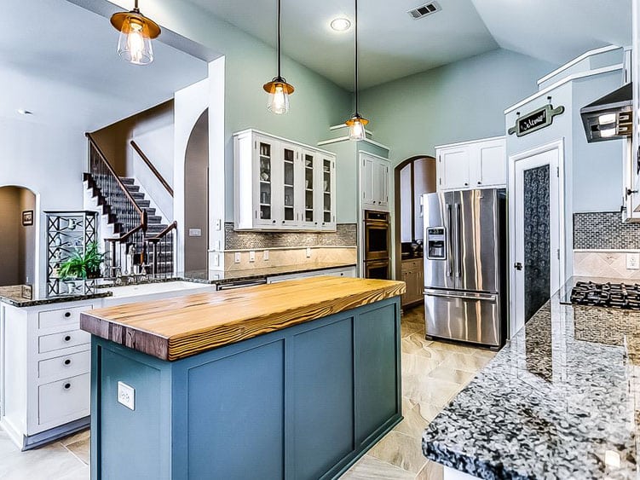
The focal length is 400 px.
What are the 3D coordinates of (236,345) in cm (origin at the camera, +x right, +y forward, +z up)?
(-33, 159, -42)

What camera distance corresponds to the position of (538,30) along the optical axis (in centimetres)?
386

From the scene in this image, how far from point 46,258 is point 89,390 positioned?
6264mm

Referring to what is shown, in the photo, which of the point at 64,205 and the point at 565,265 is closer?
the point at 565,265

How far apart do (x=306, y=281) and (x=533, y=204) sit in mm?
2690

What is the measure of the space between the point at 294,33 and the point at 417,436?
447 cm

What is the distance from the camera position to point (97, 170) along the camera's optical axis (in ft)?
25.9

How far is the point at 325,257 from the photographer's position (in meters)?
5.96

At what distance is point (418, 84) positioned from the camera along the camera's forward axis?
5932mm

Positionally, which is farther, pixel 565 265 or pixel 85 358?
pixel 565 265

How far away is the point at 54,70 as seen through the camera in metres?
5.24

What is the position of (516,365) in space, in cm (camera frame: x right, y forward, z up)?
(55, 111, -35)

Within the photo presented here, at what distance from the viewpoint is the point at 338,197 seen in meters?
5.78

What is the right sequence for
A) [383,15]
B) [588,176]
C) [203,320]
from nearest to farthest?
[203,320], [588,176], [383,15]

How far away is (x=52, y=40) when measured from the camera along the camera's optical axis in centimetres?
446

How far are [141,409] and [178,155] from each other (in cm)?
470

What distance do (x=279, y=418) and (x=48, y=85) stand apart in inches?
248

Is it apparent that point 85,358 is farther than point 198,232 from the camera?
No

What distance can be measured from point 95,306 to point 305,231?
295cm

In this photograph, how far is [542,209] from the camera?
12.9ft

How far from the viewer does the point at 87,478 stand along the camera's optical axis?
7.09 ft

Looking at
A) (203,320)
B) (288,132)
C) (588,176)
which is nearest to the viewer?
(203,320)

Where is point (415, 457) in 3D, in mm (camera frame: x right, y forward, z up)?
(567, 2351, -1291)
